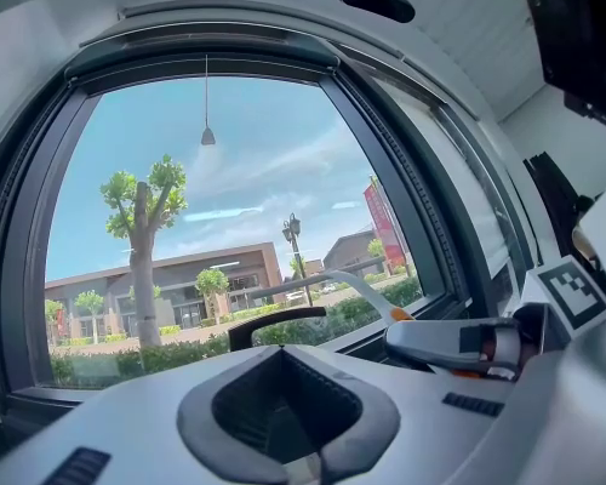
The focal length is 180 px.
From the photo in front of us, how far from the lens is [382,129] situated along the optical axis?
40.4 cm

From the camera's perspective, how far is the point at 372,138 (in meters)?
0.43

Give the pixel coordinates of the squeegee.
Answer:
[359, 291]

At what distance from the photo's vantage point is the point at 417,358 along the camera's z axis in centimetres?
11.4

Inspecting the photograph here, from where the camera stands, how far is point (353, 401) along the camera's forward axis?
0.05 metres

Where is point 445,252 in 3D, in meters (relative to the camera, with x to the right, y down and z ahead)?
(0.286, 0.016, 0.326)

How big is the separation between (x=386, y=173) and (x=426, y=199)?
4.51 inches

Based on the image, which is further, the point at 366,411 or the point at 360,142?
the point at 360,142

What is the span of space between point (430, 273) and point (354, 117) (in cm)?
44.2

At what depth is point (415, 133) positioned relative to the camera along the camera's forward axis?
38.6 cm

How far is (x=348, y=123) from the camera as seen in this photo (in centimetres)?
48.5

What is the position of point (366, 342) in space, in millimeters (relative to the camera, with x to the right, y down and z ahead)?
(85, 128, 215)

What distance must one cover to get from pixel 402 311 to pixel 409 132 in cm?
41.7

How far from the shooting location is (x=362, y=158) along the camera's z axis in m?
0.46

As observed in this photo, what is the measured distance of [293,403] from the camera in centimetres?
8.2

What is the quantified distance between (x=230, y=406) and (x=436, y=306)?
1.184ft
